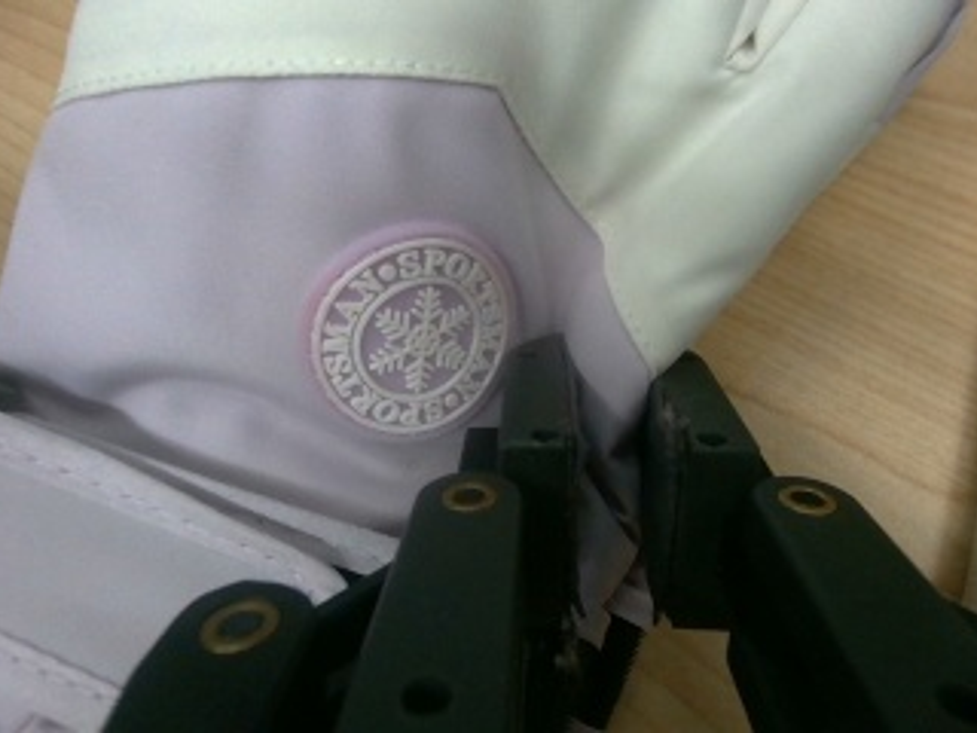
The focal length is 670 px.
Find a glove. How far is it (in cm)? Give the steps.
Position in the image: (355, 190)
Opposite edges: (54, 118), (718, 305)
Size in the image = sqrt((718 - 54)**2 + (305 - 118)**2) = 690 px
Physical size ~ 8.6 cm
Distance from the camera = focal length * physical size / size in the image = 670 * 8.6 / 690 = 8.4 cm
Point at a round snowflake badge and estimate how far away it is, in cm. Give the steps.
Position in the image: (410, 319)
Opposite edges: (312, 337), (508, 337)
Size in the image = 508 - 312 = 196 px
Physical size ~ 2.6 cm
Distance from the camera = focal length * physical size / size in the image = 670 * 2.6 / 196 = 8.9 cm
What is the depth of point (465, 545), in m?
0.061
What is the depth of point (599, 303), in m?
0.091
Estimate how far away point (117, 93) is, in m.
0.077
